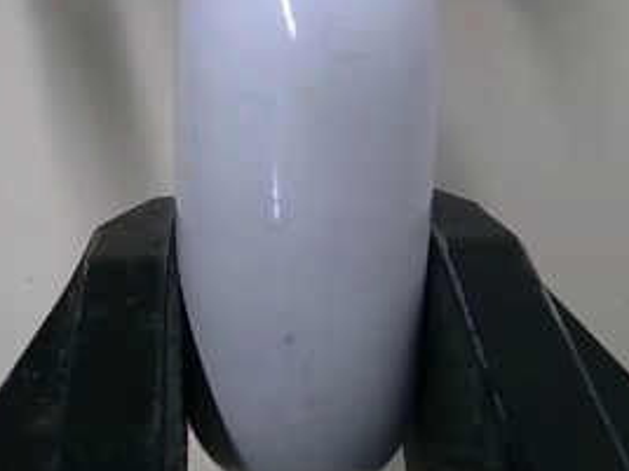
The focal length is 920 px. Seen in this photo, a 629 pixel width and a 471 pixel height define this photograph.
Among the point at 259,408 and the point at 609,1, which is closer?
the point at 259,408

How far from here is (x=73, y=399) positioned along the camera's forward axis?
0.209 feet

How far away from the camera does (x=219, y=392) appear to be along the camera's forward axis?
74 millimetres

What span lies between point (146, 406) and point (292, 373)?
0.013 meters

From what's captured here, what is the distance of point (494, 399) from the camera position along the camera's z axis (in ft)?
0.215

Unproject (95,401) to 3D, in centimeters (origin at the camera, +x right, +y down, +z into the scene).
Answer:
(-1.5, 1.1, 6.3)

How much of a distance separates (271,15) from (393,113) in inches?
0.47

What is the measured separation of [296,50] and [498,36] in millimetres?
103

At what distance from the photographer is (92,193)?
15.6cm

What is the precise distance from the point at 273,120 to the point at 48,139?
3.95 inches

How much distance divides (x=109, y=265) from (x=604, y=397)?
0.123 feet

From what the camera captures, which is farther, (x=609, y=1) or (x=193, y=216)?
(x=609, y=1)

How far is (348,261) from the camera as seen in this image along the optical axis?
70mm

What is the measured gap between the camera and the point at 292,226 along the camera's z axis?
0.069m

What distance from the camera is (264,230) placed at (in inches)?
2.73

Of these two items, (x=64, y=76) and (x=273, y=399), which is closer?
(x=273, y=399)

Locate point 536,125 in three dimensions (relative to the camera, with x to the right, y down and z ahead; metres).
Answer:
(0.037, -0.019, 0.159)

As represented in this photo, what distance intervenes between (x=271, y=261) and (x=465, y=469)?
20 millimetres

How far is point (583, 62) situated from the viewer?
0.529 feet

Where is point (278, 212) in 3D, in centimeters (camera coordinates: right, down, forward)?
(-0.3, -0.2, 6.9)

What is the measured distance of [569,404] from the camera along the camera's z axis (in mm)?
66
